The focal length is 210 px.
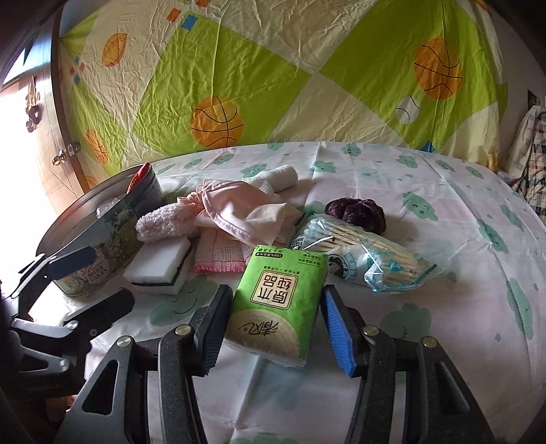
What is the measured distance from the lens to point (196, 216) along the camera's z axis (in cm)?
17.9

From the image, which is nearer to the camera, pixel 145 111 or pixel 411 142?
pixel 411 142

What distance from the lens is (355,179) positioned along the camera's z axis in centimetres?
28.5

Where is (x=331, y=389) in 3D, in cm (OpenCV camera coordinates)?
(3.3, 9.0, 9.6)

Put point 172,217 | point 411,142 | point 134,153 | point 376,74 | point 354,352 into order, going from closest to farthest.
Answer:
point 354,352, point 172,217, point 376,74, point 411,142, point 134,153

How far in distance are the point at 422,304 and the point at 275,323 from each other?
0.380ft

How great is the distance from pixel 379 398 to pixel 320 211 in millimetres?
206

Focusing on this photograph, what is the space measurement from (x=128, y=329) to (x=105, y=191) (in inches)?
13.97

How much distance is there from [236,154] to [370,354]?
0.48m

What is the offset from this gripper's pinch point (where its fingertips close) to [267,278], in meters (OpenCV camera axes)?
(-0.006, -0.012, -0.013)

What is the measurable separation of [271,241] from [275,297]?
0.06 metres

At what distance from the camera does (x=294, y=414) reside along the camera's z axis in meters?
0.09

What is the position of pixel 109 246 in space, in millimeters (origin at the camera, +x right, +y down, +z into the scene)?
(-189, 13, 183)

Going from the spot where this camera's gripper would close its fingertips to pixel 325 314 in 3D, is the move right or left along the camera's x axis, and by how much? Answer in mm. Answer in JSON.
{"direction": "right", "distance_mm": 26}

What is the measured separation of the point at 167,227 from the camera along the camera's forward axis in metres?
0.17

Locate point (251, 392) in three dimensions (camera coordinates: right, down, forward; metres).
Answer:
(-0.014, 0.095, 0.100)

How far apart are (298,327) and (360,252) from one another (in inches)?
2.69

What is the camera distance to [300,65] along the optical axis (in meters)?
0.32

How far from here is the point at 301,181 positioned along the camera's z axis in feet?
0.99

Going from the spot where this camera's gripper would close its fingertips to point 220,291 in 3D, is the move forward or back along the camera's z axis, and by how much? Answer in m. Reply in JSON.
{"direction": "back", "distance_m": 0.023}

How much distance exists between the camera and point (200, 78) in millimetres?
363

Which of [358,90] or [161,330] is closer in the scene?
[161,330]

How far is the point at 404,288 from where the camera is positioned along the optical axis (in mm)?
114

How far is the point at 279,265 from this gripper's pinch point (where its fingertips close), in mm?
21

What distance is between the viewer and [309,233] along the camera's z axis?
0.499 ft

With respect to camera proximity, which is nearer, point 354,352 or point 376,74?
point 354,352

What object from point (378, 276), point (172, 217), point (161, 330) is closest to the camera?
point (378, 276)
